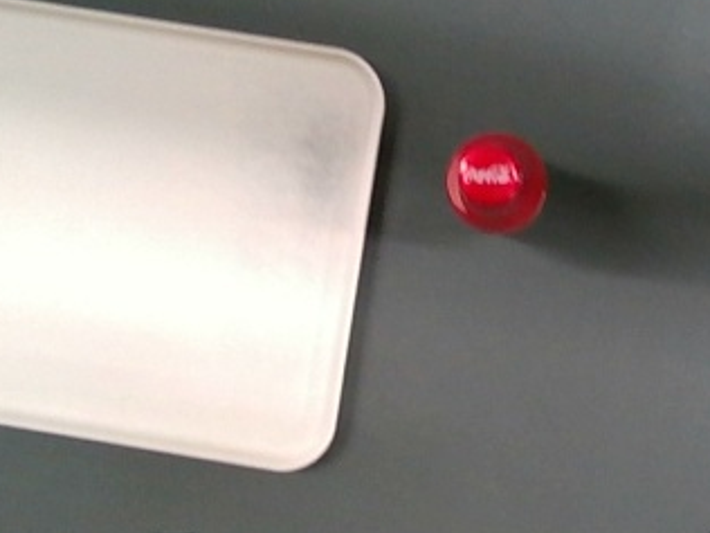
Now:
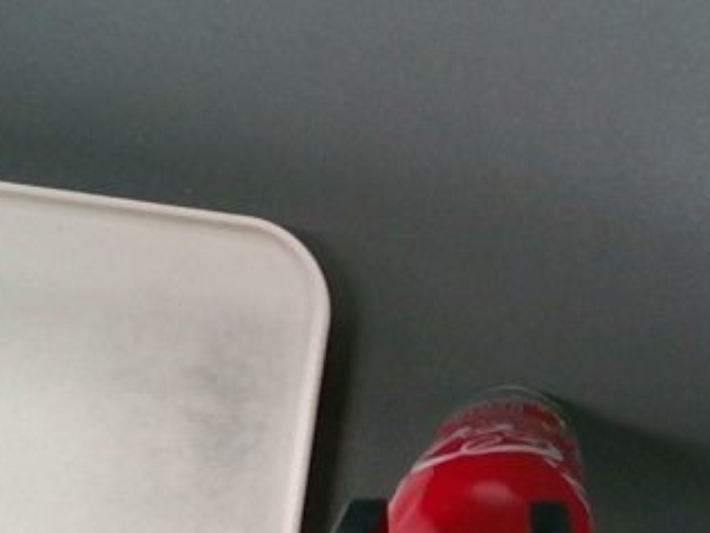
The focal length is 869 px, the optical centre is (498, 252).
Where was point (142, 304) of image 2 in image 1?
[271, 102]
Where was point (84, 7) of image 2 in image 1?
out of view
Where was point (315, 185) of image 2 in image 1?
[375, 33]
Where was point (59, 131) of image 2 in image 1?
out of view
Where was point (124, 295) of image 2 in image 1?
[260, 97]
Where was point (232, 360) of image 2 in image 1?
[325, 136]
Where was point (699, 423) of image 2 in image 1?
[595, 174]
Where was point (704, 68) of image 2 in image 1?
out of view
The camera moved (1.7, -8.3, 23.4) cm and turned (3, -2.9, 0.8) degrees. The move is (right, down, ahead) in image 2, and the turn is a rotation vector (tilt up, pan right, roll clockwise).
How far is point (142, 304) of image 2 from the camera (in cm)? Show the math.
Match in image 1: (271, 102)
Lens distortion: small
Corrected for the turn = (271, 102) rotated by (-3, 2.9, -0.8) degrees = (317, 153)
Parallax in x = 317 − 142 = 175 px
Pixels from centre = 317 − 498 = -181 px
Depth = (focal length × move right − pixels from centre × move ahead) ÷ parallax = (869 × 1.7 − (-181) × 23.4) ÷ 175 = (1477.3 − (-4235.4)) ÷ 175 = 5712.7 ÷ 175 = 32.6 cm
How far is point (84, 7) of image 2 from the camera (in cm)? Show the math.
Match in image 1: out of view, so can't triangulate
Depth ≈ 32.5 cm
